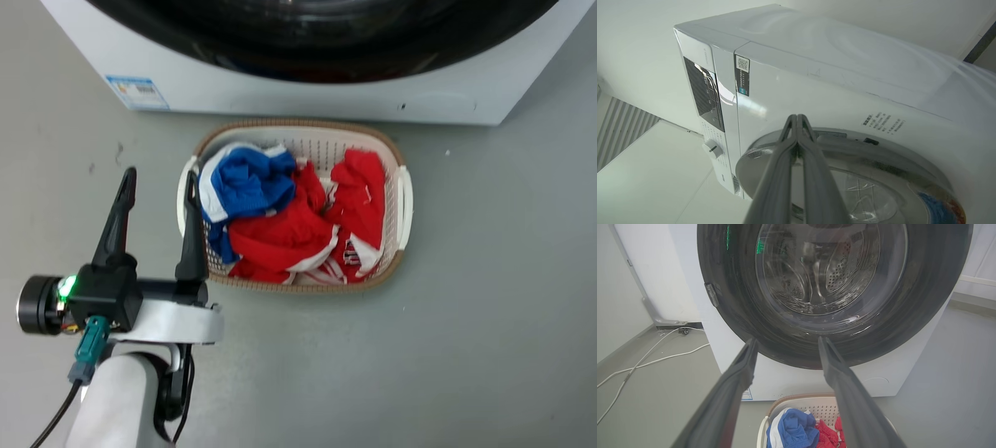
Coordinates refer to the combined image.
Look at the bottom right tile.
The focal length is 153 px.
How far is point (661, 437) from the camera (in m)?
0.487
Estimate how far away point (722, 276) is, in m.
0.288
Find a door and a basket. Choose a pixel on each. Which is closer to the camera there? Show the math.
Door: at (734, 308), depth ≈ 32.2 cm
Basket: at (815, 402), depth ≈ 45.2 cm
Compare the depths: 32.2 < 45.2
Closer to the camera: door
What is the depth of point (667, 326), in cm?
101.8
